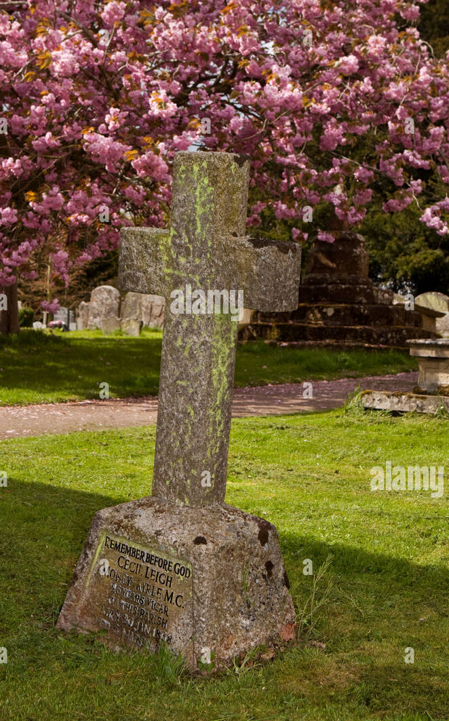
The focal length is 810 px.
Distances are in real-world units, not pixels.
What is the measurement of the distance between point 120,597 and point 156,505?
1.59ft

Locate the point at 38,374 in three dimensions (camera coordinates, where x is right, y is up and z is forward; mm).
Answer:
(-3256, -242, 14190)

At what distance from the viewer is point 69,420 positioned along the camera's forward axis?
34.4 ft

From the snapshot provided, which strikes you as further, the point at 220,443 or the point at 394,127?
the point at 394,127

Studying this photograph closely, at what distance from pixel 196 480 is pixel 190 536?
0.31m

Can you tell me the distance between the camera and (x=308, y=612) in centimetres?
453

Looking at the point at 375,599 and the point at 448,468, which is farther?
the point at 448,468

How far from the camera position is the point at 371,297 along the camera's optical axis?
20.4m

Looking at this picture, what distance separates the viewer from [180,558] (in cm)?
390

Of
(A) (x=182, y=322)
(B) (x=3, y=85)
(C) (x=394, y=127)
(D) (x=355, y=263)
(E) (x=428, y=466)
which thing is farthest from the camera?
(D) (x=355, y=263)

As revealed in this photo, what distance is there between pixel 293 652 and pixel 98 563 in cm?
107

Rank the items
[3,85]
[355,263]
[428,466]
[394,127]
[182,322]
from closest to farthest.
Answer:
[182,322] → [428,466] → [3,85] → [394,127] → [355,263]

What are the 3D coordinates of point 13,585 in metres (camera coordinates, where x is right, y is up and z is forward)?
(-1.21, -1.28, 4.67)

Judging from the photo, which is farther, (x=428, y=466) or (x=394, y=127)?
(x=394, y=127)

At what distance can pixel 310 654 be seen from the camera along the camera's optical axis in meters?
4.00

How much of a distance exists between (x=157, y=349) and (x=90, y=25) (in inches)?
316

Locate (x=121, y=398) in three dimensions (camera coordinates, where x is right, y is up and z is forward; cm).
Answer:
(-161, -59, 1263)

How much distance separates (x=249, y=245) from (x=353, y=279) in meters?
16.7

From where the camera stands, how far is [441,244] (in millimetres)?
29903

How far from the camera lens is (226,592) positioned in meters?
3.90

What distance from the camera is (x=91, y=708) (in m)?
3.37

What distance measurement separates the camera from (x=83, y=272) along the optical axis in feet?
106

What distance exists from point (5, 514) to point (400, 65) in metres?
10.3
